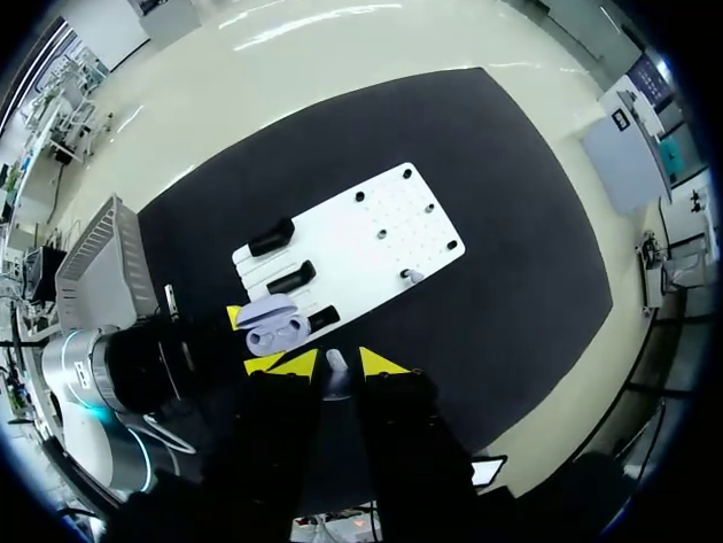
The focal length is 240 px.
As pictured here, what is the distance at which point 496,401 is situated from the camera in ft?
0.99

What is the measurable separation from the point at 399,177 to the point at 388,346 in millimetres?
238

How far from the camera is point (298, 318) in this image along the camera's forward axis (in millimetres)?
167

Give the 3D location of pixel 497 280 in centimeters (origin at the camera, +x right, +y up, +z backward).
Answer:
(20.5, -1.5, -32.6)

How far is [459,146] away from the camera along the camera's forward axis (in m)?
0.35

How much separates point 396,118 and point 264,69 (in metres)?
0.32

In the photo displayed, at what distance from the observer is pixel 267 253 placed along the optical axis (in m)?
0.31

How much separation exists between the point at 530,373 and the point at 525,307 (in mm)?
118

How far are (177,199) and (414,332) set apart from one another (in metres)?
0.44

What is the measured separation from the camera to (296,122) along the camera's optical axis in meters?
0.34

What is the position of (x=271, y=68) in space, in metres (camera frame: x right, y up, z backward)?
(-0.188, 0.442, -0.361)

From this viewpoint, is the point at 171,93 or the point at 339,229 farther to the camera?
the point at 171,93

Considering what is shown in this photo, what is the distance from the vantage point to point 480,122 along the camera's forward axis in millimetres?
364

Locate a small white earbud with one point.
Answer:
(335, 366)

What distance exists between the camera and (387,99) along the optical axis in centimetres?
36.0

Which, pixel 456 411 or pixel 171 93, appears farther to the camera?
pixel 171 93

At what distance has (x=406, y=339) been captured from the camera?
0.31m
